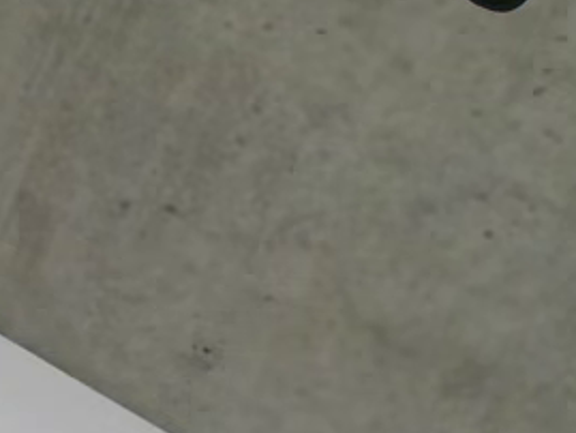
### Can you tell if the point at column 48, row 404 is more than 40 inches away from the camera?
No

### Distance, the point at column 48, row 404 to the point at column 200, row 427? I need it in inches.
Approx. 5.0 inches

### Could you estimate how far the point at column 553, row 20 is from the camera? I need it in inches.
Approx. 24.7 inches

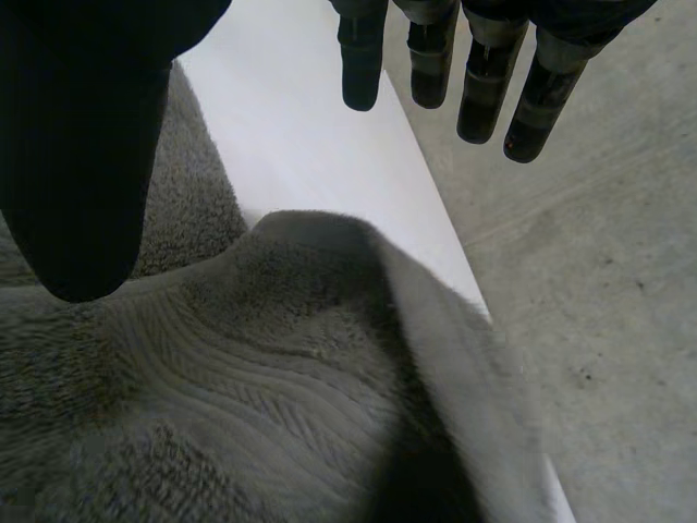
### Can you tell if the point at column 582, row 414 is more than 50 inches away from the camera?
No

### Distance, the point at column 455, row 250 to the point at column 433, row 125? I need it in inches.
Approx. 8.1 inches

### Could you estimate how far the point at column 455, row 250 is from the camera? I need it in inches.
Approx. 22.9 inches

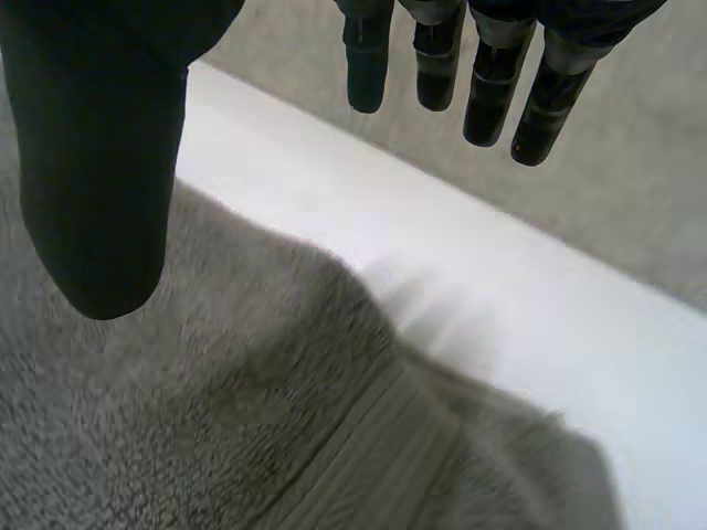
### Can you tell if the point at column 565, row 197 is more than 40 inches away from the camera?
No

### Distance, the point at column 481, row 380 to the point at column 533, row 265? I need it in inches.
Approx. 6.8 inches

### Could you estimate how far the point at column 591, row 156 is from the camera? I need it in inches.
Approx. 18.5 inches

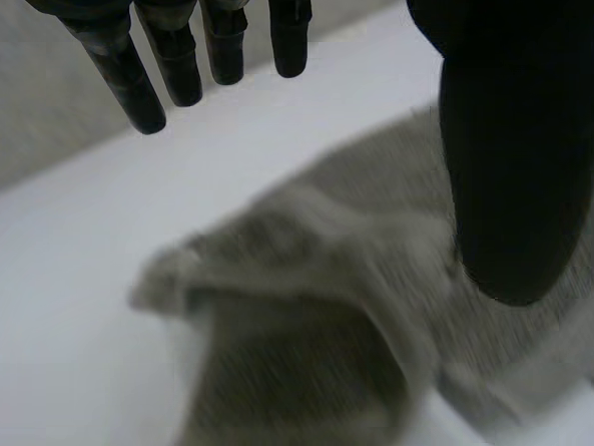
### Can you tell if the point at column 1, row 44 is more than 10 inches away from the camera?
Yes

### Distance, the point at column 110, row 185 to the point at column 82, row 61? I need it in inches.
Approx. 8.2 inches

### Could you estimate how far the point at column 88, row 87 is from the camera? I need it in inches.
Approx. 24.4 inches

